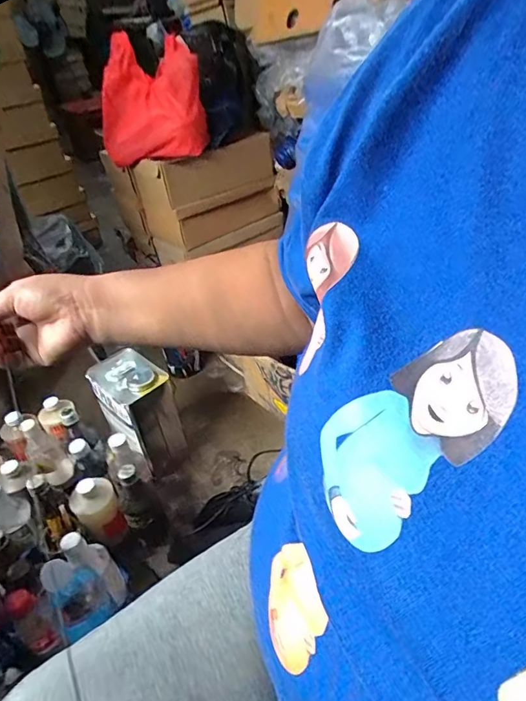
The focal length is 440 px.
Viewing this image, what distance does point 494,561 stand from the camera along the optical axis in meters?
0.132

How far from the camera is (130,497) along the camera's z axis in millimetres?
751

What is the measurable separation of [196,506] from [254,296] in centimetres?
62.8

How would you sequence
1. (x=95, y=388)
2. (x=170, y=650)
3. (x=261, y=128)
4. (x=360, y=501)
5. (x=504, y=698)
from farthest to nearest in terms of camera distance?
(x=261, y=128), (x=95, y=388), (x=170, y=650), (x=360, y=501), (x=504, y=698)

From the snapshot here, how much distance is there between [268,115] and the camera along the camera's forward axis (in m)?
1.160

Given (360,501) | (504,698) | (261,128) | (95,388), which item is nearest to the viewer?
(504,698)

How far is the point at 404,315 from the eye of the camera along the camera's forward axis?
18.4cm

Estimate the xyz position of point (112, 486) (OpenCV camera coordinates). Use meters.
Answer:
(-0.271, 0.245, 0.799)

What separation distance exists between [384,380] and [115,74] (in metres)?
1.013

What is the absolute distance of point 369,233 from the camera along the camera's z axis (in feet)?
0.681

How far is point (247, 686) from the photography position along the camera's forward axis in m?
0.289

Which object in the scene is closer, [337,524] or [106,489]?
[337,524]

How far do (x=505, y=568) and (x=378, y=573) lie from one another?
0.138 feet

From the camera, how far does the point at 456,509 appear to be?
5.69 inches

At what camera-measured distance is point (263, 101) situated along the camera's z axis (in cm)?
113.6

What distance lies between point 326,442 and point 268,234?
112.3 cm

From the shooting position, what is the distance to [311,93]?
2.503 feet

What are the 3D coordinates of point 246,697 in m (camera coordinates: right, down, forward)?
(-0.011, 0.228, 0.286)

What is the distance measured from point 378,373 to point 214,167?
1009 mm

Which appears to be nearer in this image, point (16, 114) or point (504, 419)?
point (504, 419)

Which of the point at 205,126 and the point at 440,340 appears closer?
the point at 440,340

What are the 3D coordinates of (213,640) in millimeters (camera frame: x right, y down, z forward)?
(-34, 200, 302)

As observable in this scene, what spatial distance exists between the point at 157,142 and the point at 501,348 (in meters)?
1.022
